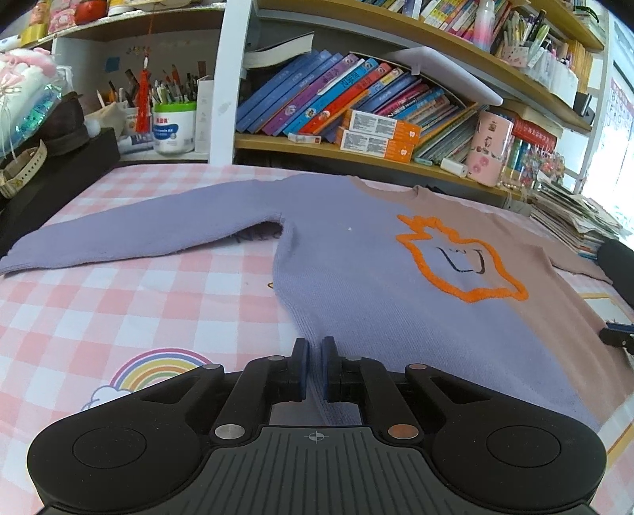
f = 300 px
What is the distance between the camera and the spot at (117, 267)? In centimetres, please. Tell me briefly.
Answer:
20.4cm or so.
Quick one: the spot at (380, 224) or the spot at (124, 363), which is farther out from the camera? Tell me briefly.
Answer:
Probably the spot at (380, 224).
Which sits further from the lens, the spot at (424, 48) or the spot at (194, 390)? Tell me briefly.
Answer:
The spot at (424, 48).
Can you tell how far the spot at (87, 166) is from the camera? In centimetres, please. Tell me briefly.
Answer:
About 33.3cm.
The spot at (545, 145) — depth? In centimetres, please. Tell me briefly.
Answer:
Looks like 61.2cm.
